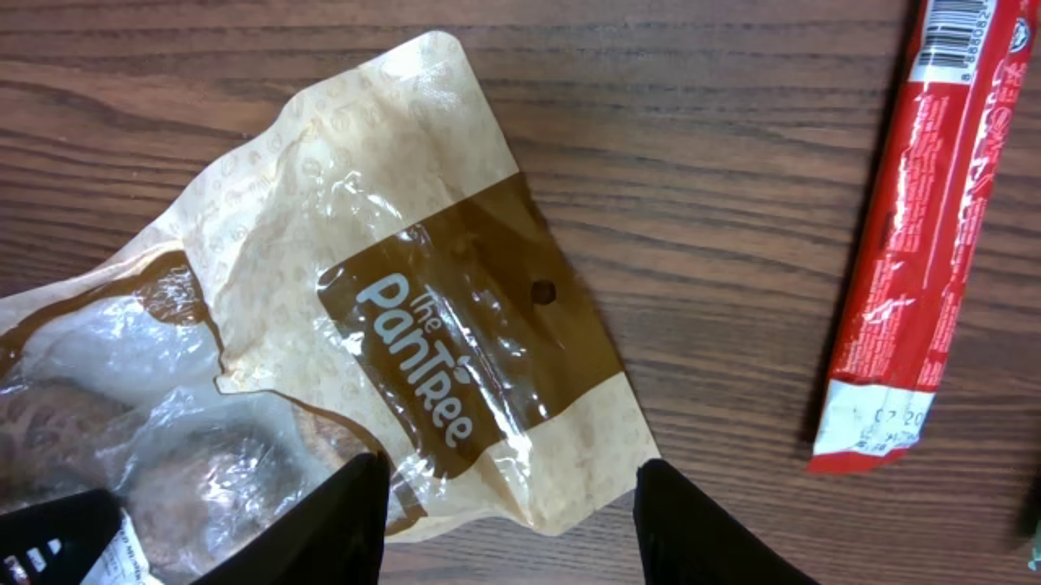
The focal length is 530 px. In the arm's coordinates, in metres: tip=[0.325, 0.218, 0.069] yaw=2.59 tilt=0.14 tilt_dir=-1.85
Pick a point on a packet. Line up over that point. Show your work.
Packet: pixel (345, 281)
Where the gripper would land: (525, 344)
Gap right in the picture ≈ -0.052 m
Gap up in the picture ≈ 0.020 m
Picture right, in the arm's axes = (cos(yaw), sin(yaw)) = (cos(2.59), sin(2.59)) = (-0.852, 0.524)
Picture up, in the arm's axes = (-sin(yaw), cos(yaw)) = (-0.524, -0.852)
Move = gap right · picture right + gap up · picture up = -0.052 · (-0.852, 0.524) + 0.020 · (-0.524, -0.852) = (0.034, -0.044) m
New position = tip + move = (0.325, 0.218) + (0.034, -0.044) = (0.359, 0.174) m
Distance to move = √(0.034² + (-0.044)²) = 0.056 m
Lined up before the move (within 0.02 m)? 0.056 ≥ 0.02, so no
